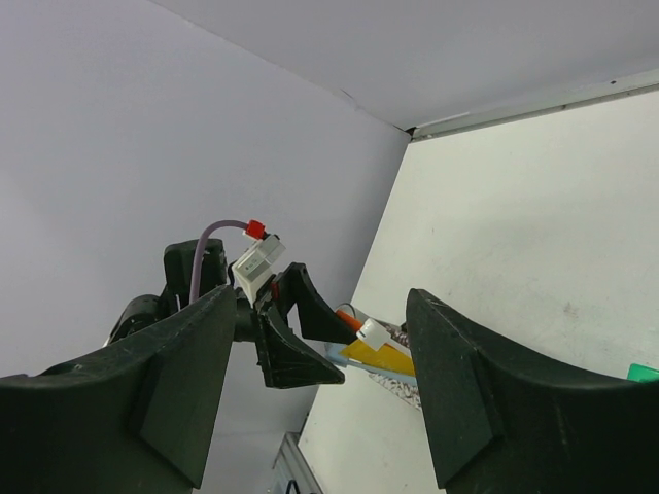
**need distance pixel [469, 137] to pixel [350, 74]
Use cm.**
25.0

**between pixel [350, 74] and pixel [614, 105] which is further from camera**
pixel [350, 74]

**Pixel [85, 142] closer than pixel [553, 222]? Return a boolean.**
False

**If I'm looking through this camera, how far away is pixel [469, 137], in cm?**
70.9

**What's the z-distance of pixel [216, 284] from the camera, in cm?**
48.0

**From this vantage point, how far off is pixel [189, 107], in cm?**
78.0

